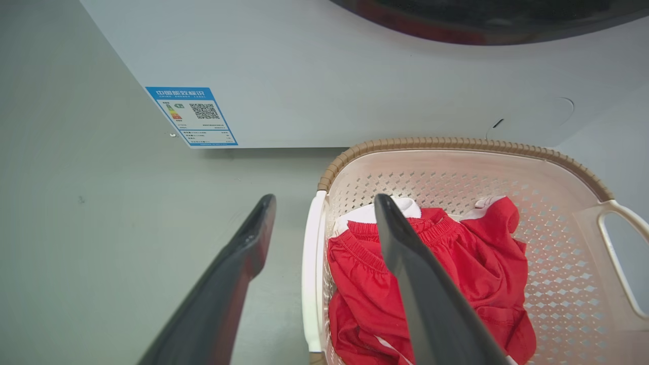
Could you estimate how far the spot at pixel (119, 343) is from the camera (mm)?
~278 millimeters

Could you estimate how far the spot at pixel (328, 133) is from the camera (mm)?
~342 millimeters

Could you estimate how far the spot at pixel (536, 257) is from the camera (mm)?
~295 millimeters

Could you estimate how far the spot at pixel (426, 196) is from the camera (mm)?
~311 millimeters

